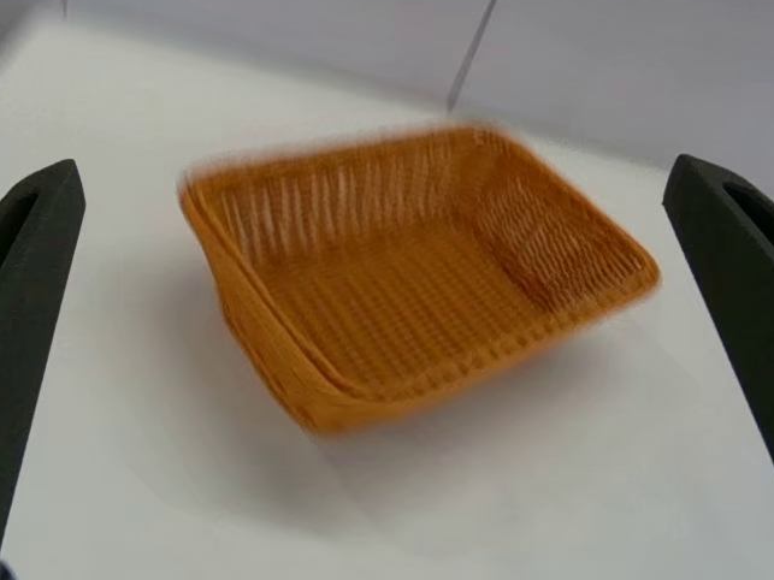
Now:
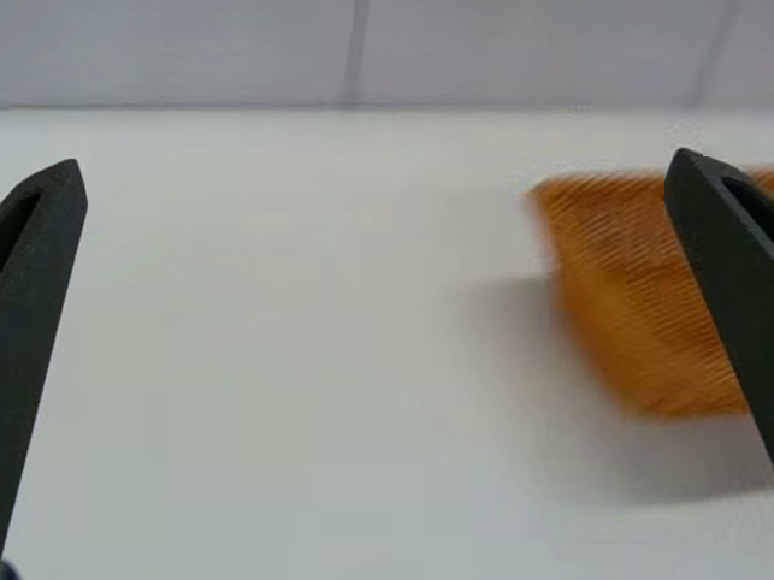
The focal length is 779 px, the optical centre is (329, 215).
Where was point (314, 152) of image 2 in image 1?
hidden
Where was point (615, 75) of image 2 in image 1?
[723, 145]
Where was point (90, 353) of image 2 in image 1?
[151, 290]
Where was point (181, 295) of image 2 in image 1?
hidden
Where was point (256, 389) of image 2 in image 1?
hidden
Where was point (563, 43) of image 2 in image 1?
[680, 101]
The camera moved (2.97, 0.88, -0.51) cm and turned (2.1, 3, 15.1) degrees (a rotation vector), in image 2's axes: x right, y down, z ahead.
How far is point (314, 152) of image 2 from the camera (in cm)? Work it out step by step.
Match in image 1: hidden, so can't triangulate
Estimated depth ≈ 69.2 cm
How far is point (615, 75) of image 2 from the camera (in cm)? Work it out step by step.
Match in image 1: (723, 145)
Lens distortion: small
Without the rotation = (723, 145) rotated by (-2.1, -3, -15.1) degrees = (645, 83)
Disparity in x = 645 − 615 = 30 px
Pixels from centre = 645 − 329 = 316 px
Depth = (focal length × move right − pixels from centre × move ahead) ÷ disparity = (779 × 2.97 − 316 × (-0.51)) ÷ 30 = (2313.63 − (-161.16)) ÷ 30 = 2474.79 ÷ 30 = 82.5 cm
